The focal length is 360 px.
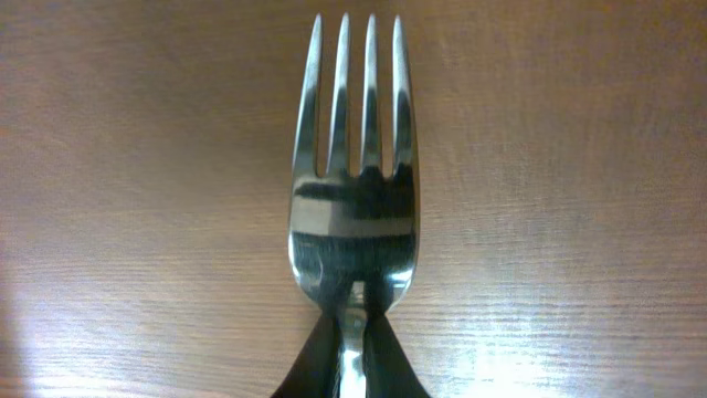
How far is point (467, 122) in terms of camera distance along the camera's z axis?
0.446 ft

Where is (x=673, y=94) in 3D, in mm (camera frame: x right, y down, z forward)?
(114, -36, 126)

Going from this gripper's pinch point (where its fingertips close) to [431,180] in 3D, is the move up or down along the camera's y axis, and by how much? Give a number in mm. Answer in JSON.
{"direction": "up", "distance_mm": 41}

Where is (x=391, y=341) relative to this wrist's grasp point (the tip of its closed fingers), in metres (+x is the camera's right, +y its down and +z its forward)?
(0.009, -0.005, -0.021)

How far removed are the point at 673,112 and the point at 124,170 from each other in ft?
0.716

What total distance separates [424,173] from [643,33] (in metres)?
0.089

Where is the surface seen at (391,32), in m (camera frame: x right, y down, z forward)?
(0.016, -0.062, 0.134)

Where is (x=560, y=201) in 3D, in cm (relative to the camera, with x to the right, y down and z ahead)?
(8.0, 0.2, 13.5)

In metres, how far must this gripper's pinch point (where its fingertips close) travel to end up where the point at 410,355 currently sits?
0.070

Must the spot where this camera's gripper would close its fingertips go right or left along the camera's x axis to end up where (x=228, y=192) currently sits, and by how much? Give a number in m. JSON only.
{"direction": "left", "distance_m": 0.052}

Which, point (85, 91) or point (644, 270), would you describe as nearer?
point (644, 270)

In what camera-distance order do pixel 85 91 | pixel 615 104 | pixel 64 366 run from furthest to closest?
pixel 64 366 > pixel 85 91 > pixel 615 104

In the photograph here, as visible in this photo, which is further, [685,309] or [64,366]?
[64,366]

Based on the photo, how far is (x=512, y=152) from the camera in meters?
0.135

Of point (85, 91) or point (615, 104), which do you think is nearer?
point (615, 104)

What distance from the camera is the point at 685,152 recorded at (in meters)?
0.128

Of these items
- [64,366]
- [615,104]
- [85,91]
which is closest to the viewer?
[615,104]

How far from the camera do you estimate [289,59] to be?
0.465ft

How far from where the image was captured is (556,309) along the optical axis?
14.1 cm

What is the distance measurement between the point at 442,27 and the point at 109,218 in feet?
0.536

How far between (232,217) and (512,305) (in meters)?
0.121

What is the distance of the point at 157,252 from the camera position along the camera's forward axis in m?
0.161

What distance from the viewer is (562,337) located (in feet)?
0.465

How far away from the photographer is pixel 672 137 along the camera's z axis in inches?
5.02

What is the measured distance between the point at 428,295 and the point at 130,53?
16.0 cm

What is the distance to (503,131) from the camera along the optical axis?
13.5cm

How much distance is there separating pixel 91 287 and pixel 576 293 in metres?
0.212
